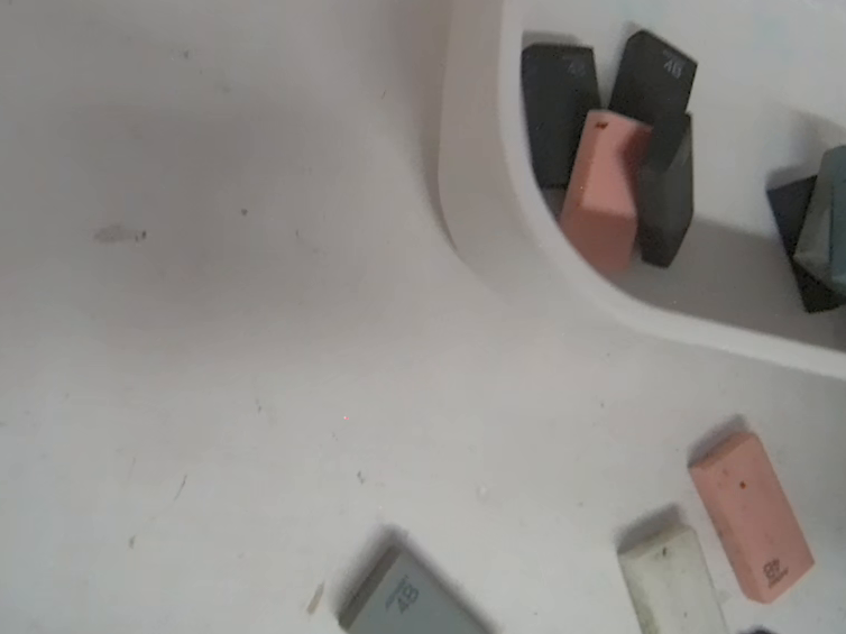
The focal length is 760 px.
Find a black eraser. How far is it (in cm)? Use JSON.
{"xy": [563, 99], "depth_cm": 24.6}
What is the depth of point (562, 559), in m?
0.231
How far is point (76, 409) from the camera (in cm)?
19.6
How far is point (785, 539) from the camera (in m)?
0.247
